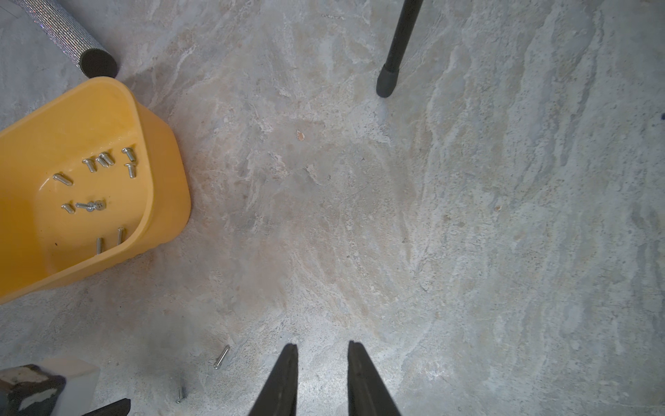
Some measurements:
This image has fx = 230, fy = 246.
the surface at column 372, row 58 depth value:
9.7 inches
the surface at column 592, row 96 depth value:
8.1 inches
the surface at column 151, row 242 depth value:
9.2 inches
